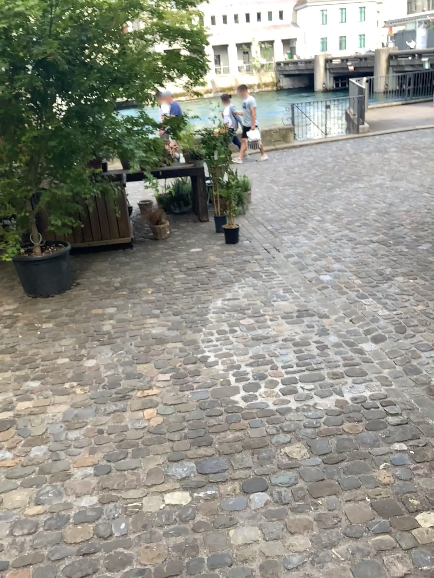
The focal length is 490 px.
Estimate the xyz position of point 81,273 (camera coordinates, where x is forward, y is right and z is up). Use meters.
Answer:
(4.99, -1.40, 0.16)

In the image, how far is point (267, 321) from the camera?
364cm

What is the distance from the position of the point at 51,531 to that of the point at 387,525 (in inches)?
51.0

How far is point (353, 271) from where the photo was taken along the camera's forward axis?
4457 mm

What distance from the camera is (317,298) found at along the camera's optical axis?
396 centimetres

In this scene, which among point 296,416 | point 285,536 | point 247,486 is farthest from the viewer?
point 296,416

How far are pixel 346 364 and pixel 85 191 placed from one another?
2.57 m

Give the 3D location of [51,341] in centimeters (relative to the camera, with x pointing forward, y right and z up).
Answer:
(355, -121, -38)

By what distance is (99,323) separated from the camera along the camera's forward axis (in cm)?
380

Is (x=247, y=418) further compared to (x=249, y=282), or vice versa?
(x=249, y=282)

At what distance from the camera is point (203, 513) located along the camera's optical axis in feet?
6.38

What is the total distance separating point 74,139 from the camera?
12.7 ft

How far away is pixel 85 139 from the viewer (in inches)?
154

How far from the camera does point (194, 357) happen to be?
126 inches

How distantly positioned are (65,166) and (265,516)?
10.8 ft

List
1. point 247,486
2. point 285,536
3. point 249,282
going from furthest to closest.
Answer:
1. point 249,282
2. point 247,486
3. point 285,536

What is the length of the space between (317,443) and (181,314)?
1818mm

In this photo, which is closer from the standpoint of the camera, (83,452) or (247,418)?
(83,452)

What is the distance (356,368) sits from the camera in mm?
2917

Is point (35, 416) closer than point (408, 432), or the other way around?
point (408, 432)

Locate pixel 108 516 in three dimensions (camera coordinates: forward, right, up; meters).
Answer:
(1.96, -0.44, -0.91)

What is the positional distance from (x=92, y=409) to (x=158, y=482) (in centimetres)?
74

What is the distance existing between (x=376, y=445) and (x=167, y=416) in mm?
1057
